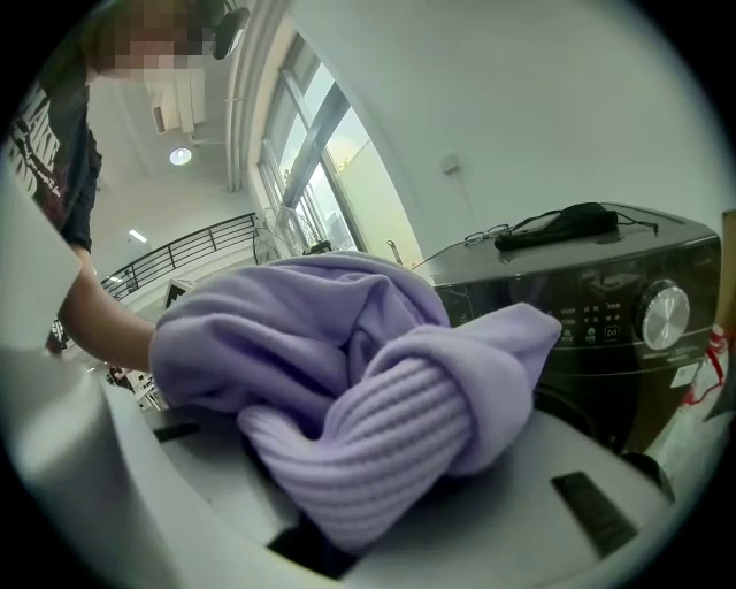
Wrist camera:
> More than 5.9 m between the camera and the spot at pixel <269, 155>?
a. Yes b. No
b
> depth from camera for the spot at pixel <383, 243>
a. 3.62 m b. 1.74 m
b
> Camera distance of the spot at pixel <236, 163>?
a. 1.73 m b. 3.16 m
b
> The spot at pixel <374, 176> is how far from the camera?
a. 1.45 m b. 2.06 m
a
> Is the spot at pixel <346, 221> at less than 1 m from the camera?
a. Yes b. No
b
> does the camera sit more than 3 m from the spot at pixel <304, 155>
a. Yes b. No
b
